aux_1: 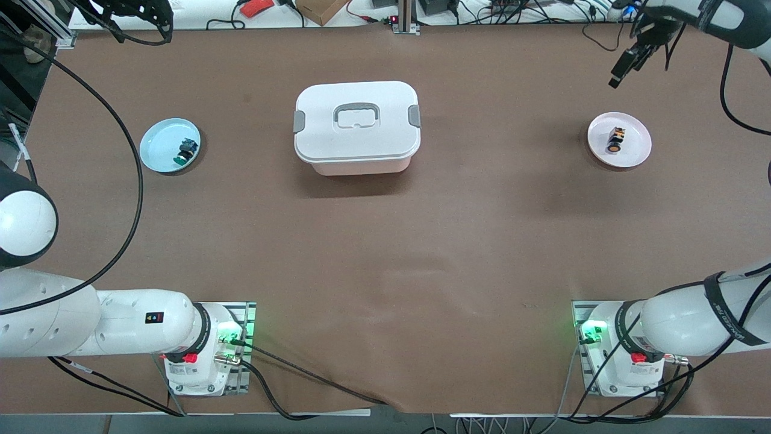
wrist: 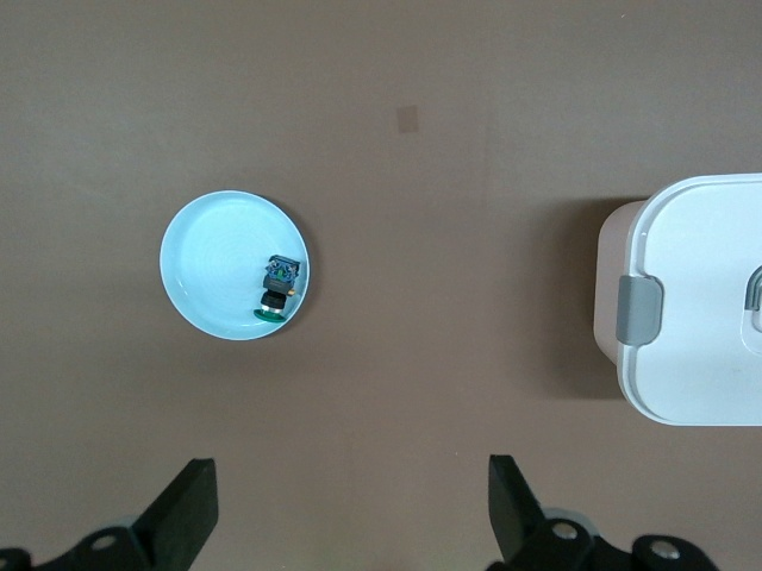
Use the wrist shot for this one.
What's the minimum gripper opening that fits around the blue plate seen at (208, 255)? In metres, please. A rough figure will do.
Around 0.18 m.
